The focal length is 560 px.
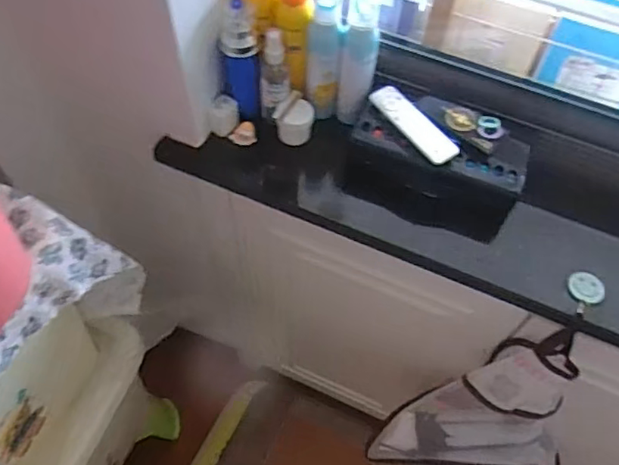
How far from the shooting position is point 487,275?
2.257ft

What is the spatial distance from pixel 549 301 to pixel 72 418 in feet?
2.229

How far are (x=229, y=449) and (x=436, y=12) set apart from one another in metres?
1.095

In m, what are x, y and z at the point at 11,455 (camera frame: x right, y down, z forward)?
(-0.380, 0.284, 0.721)

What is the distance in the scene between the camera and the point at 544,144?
2.588 ft

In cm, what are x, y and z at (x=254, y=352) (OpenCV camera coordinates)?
(-12.6, 27.6, 129.8)

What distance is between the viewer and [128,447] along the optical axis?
3.710 feet

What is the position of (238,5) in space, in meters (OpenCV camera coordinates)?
(-0.082, -0.262, 0.653)

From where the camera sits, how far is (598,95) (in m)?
0.883

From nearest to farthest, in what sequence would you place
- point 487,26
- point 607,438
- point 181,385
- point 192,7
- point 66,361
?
point 192,7 < point 66,361 < point 487,26 < point 607,438 < point 181,385

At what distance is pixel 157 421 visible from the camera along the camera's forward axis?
1337 mm

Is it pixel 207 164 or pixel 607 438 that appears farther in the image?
pixel 607 438

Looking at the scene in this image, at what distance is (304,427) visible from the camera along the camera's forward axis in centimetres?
142.1

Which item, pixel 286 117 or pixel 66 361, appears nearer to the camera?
pixel 286 117

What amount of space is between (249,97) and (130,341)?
0.435 m

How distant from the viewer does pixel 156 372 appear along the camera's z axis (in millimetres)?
1388

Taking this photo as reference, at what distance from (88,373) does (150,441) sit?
2.041ft

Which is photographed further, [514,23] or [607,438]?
[607,438]

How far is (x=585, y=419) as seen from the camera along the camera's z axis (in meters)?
1.238

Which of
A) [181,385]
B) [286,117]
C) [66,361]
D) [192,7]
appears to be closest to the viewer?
[192,7]

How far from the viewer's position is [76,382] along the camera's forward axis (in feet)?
2.740

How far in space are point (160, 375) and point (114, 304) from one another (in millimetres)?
618

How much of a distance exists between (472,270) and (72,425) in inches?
24.09
